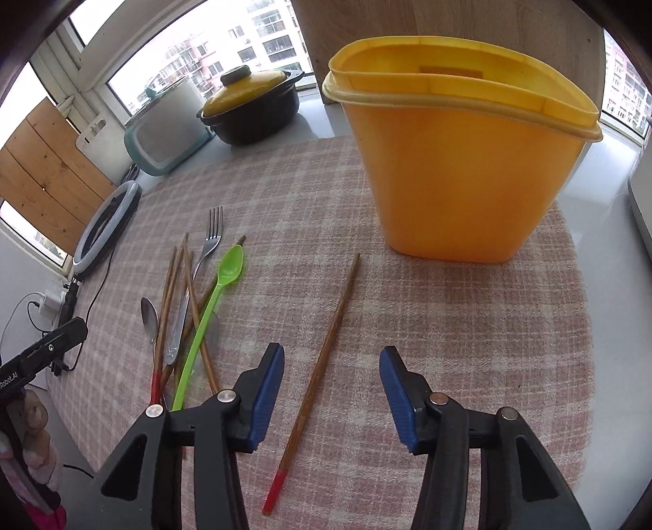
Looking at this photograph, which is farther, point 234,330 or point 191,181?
point 191,181

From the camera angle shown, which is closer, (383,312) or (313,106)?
(383,312)

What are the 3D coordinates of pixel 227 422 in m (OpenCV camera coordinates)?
(-0.032, 0.044, 0.066)

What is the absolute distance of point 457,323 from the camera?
0.159 meters

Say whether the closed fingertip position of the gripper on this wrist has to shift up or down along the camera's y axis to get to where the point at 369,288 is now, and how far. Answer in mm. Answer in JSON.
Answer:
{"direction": "up", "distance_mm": 32}

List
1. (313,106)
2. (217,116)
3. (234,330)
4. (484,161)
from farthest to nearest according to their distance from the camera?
1. (313,106)
2. (217,116)
3. (234,330)
4. (484,161)

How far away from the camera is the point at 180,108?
322 millimetres

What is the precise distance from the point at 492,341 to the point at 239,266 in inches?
8.69

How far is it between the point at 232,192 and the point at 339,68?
0.252 meters

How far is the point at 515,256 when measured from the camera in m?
0.166

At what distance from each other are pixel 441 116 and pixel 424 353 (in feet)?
0.465

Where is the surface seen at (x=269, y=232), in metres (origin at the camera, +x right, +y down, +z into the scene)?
(-0.058, -0.050, 0.240)

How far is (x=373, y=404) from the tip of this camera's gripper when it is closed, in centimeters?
5.7

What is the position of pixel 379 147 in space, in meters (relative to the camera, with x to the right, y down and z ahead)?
(0.023, -0.063, 0.102)

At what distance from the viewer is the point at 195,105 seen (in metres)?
0.348

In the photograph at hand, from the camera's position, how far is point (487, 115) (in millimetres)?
62

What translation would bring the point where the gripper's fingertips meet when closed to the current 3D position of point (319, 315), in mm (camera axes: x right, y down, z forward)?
(-8, -12, 60)

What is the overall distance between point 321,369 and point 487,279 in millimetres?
143

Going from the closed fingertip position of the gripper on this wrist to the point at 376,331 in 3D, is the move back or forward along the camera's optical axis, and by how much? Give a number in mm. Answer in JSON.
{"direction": "forward", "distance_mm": 44}

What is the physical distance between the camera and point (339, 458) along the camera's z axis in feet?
0.459

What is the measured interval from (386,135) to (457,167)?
0.035m

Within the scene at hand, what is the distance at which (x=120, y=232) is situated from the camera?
0.351 m

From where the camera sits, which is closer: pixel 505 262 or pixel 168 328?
pixel 505 262

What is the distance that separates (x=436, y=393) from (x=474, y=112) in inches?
4.00

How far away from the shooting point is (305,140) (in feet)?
1.002

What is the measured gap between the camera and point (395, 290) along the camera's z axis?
183 mm

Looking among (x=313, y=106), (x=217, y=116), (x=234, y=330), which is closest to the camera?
(x=234, y=330)
